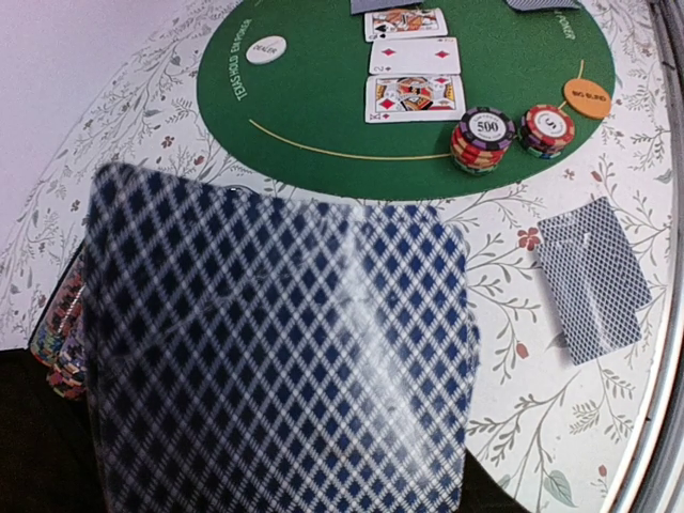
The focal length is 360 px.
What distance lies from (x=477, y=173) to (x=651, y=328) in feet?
0.566

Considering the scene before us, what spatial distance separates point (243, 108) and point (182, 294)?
0.326 meters

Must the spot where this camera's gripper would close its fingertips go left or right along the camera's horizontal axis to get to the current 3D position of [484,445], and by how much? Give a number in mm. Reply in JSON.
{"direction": "right", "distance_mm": 89}

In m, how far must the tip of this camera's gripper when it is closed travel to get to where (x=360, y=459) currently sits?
0.042

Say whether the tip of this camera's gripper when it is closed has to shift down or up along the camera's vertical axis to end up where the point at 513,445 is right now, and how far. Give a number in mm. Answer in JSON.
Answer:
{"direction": "down", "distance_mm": 67}

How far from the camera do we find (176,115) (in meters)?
0.357

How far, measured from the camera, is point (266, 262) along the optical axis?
0.055m

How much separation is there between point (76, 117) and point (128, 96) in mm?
106

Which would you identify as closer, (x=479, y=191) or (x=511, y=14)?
(x=479, y=191)

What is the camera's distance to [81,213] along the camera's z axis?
34.1 cm

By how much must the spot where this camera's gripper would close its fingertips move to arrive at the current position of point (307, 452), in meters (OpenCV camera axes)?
(-0.005, -0.019, -0.040)

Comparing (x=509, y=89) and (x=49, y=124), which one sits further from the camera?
(x=49, y=124)

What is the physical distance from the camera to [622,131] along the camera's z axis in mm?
242

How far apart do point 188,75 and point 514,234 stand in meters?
0.397

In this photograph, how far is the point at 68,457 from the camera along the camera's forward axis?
0.193m

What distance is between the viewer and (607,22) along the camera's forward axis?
0.960 ft

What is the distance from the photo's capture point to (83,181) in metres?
0.361

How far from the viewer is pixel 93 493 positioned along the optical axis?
17.9 cm

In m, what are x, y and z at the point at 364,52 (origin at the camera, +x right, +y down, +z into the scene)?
(0.026, -0.199, 0.327)

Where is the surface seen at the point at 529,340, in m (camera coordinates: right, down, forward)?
(0.121, 0.057, 0.206)

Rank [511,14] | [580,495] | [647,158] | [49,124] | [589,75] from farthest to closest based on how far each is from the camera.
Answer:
[49,124]
[511,14]
[589,75]
[647,158]
[580,495]

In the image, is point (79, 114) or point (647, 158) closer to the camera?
point (647, 158)

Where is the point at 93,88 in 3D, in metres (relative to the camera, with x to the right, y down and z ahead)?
(-0.366, -0.244, 0.422)

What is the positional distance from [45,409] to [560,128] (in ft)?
1.531

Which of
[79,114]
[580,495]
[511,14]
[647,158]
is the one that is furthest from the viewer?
[79,114]

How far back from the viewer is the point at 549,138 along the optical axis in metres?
0.230

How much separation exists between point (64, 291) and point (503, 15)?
0.514m
